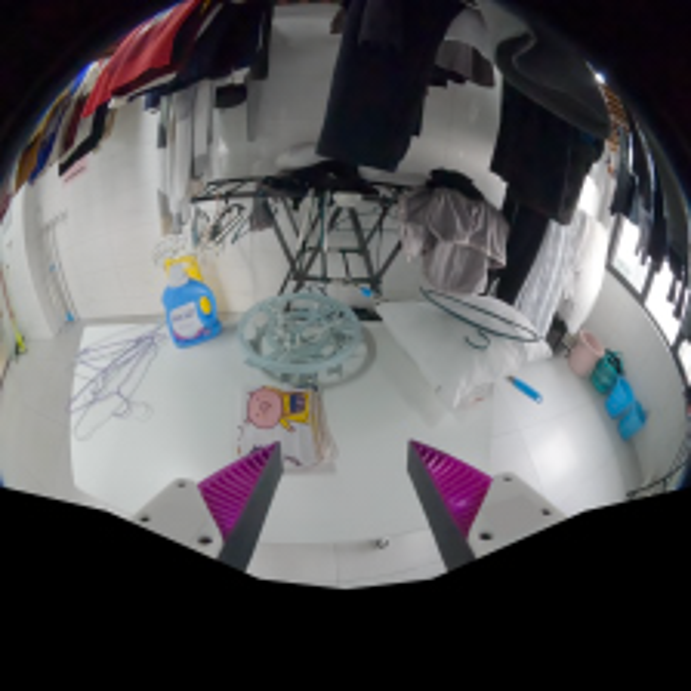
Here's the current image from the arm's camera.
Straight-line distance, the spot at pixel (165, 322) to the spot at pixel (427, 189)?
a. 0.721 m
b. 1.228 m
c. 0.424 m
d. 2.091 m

b

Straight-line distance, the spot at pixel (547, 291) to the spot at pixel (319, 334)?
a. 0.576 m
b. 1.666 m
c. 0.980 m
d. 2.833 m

b

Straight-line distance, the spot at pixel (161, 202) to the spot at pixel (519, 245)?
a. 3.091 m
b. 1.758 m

b

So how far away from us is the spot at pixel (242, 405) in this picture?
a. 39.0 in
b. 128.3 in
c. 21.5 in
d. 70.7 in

c

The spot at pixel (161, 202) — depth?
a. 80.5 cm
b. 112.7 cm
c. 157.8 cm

a

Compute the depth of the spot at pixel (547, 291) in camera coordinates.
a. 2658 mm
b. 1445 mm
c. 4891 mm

b

